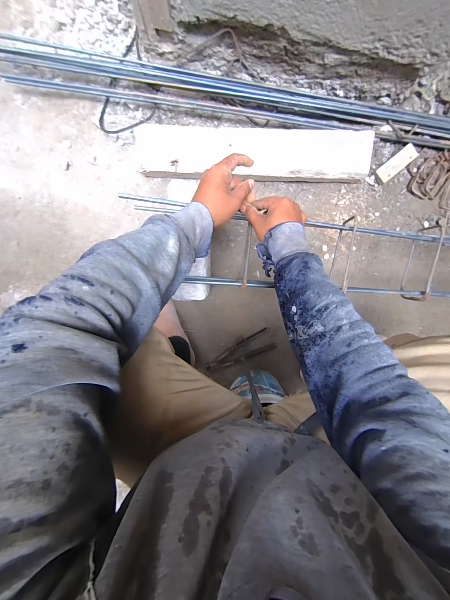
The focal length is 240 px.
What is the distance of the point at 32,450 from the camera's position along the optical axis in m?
0.149

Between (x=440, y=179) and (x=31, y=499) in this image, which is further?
(x=440, y=179)

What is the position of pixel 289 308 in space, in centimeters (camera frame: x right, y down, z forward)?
(9.3, 1.2, 34.8)

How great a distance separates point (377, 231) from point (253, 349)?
0.432 meters

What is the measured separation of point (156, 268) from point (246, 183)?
0.209m

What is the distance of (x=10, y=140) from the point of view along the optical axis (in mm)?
628

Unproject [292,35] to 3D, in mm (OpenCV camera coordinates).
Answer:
(132, -518, 472)

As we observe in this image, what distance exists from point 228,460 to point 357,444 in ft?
0.454

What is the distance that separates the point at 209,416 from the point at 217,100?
729 mm

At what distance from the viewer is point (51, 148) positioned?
2.084 feet

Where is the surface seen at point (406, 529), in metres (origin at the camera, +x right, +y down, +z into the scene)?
(0.143, 0.181, 0.189)

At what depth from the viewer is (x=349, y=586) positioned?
158 millimetres

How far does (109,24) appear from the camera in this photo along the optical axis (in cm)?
56.9

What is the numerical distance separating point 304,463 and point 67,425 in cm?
23.9

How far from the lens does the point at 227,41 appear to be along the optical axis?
0.520 m

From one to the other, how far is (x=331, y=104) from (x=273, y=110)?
0.149 meters

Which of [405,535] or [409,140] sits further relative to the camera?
[409,140]

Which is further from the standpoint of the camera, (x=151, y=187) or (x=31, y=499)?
(x=151, y=187)

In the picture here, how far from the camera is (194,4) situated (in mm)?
453

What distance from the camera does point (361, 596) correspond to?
0.498 ft

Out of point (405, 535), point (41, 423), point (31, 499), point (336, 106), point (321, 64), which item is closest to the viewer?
point (31, 499)

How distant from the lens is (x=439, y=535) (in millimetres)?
173

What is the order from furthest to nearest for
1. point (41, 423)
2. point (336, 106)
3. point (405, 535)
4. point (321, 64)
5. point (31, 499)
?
point (336, 106) → point (321, 64) → point (405, 535) → point (41, 423) → point (31, 499)
